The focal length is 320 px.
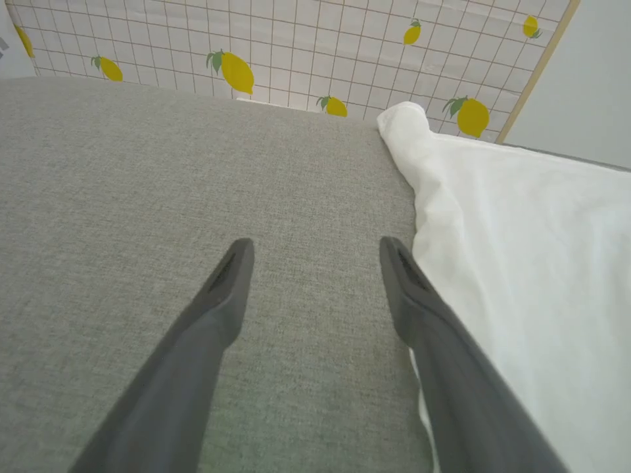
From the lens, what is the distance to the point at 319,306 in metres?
0.15

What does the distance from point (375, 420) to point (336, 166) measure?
171mm

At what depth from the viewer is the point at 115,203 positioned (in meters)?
0.19

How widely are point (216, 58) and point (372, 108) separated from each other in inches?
15.94

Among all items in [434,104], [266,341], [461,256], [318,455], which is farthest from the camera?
[434,104]

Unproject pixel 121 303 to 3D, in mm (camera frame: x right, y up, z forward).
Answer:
(-88, -30, 144)

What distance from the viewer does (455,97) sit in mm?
763

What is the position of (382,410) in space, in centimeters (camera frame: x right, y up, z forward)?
(2.6, -6.8, 12.8)

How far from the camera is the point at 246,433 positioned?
4.61 inches

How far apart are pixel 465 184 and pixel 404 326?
0.653 feet

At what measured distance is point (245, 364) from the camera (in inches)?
5.21

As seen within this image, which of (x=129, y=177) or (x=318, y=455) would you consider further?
(x=129, y=177)

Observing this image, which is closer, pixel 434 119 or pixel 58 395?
pixel 58 395

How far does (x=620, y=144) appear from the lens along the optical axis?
962 mm

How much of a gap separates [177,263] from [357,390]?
104 mm

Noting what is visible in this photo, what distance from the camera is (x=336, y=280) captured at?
0.545 feet

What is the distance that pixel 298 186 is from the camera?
218mm
